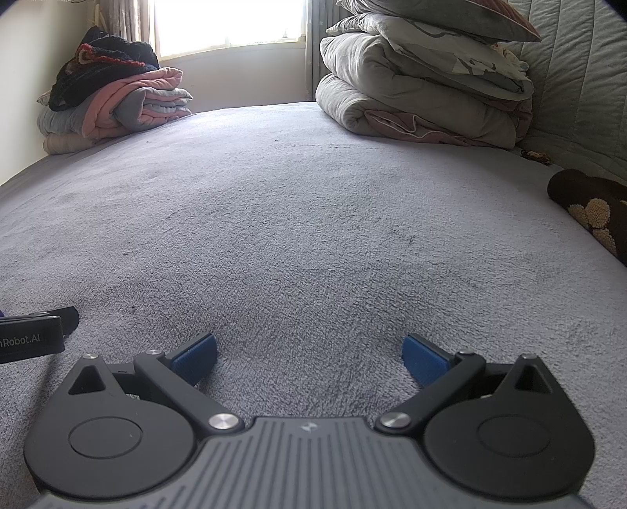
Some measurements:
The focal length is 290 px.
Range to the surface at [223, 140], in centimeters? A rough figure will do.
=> about 57 centimeters
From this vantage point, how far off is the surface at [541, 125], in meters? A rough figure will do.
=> about 0.51 meters
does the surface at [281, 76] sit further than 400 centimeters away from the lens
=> nope
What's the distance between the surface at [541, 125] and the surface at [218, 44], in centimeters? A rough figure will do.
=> about 249 centimeters
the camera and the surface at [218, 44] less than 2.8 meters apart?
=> yep
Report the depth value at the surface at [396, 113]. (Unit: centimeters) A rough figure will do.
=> about 54 centimeters
